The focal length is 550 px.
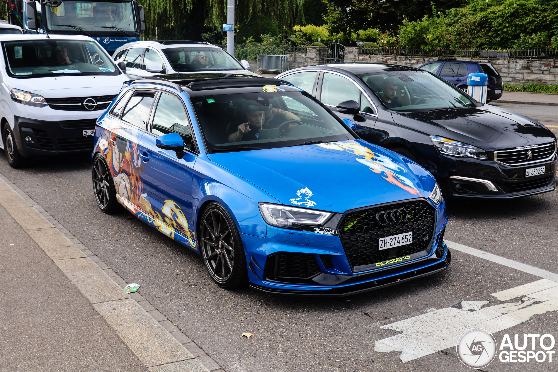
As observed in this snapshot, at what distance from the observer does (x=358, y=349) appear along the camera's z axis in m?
3.54

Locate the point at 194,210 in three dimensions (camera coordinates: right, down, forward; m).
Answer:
(-0.71, 0.21, 4.64)

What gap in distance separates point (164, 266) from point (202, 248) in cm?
61

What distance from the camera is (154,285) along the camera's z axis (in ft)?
15.1

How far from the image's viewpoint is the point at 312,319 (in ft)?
13.0

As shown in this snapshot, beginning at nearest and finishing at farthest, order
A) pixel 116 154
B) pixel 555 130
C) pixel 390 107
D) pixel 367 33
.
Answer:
pixel 116 154 → pixel 390 107 → pixel 555 130 → pixel 367 33

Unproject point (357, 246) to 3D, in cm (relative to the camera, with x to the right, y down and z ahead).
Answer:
(56, 43, 397)

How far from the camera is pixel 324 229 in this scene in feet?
12.7

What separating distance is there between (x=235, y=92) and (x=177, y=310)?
7.27 ft

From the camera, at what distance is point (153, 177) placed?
5.30m

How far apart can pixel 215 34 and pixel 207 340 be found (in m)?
34.1

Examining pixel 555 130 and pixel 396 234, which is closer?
pixel 396 234

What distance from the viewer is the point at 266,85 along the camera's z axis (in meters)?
5.59

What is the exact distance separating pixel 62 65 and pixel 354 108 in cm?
580

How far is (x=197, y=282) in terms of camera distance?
4656mm

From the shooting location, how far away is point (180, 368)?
10.9 feet

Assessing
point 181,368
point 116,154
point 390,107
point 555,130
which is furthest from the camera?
point 555,130

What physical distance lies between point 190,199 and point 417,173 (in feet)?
6.27

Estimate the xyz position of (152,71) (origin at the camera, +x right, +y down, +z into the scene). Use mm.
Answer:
(-2840, -2555, 12383)

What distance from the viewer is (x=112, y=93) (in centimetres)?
938

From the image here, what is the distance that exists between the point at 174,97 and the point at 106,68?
567 cm

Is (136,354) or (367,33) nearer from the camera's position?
(136,354)

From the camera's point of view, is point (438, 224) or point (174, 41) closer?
point (438, 224)
